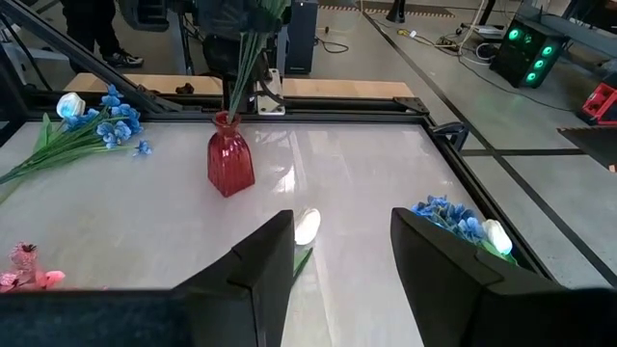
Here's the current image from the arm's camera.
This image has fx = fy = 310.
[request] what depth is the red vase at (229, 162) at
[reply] 16.8 inches
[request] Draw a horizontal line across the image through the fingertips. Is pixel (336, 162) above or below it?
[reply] above
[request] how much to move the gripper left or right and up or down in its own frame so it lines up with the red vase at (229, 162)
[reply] 4.6 inches left, 3.2 inches down
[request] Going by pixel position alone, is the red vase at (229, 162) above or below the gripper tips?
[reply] above
